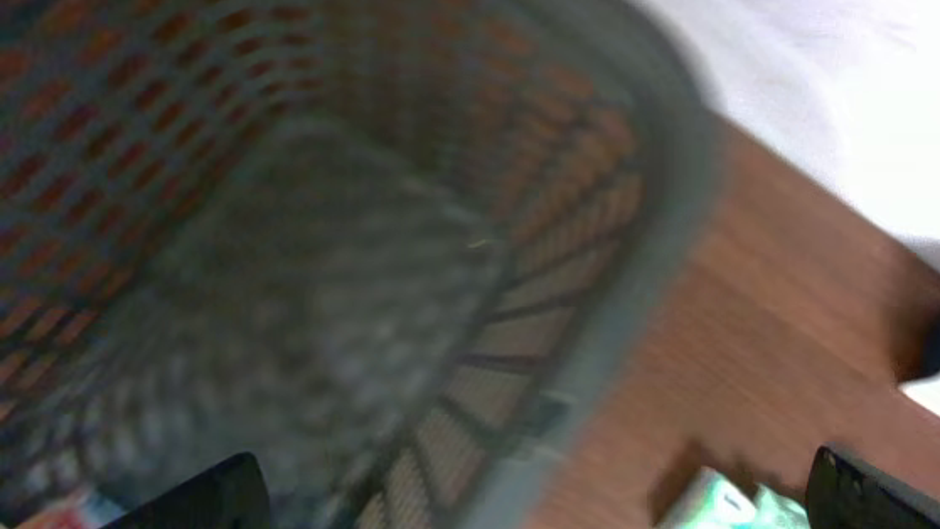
To approach the small green packet at pixel (705, 524), should a gripper at the image's centre head left or right in the picture? Answer in JSON. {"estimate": "right"}
Which of the gripper's sides, left or right, faces away from the small green packet at pixel (705, 524) from the wrist camera's view? Answer in JSON. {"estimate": "left"}
